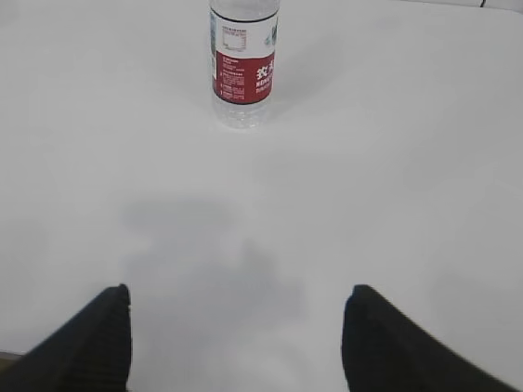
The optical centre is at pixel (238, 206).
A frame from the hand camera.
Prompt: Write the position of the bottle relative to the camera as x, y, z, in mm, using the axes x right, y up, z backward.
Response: (4, 157, -396)

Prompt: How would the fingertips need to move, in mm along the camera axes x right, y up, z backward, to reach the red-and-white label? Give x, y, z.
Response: (5, 170, -291)

